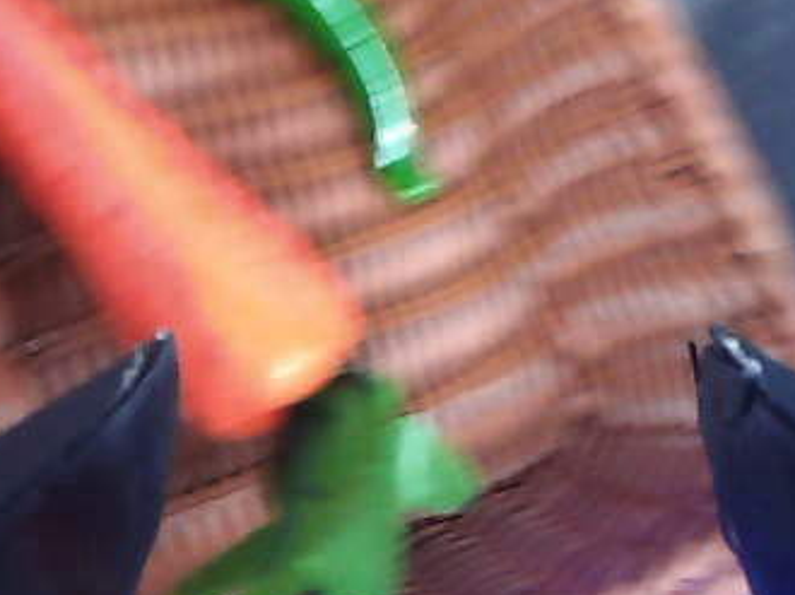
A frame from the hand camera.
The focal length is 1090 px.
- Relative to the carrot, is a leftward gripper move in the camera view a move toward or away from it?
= toward
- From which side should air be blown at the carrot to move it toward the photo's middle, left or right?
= left
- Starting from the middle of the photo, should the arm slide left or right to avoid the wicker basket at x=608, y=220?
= left
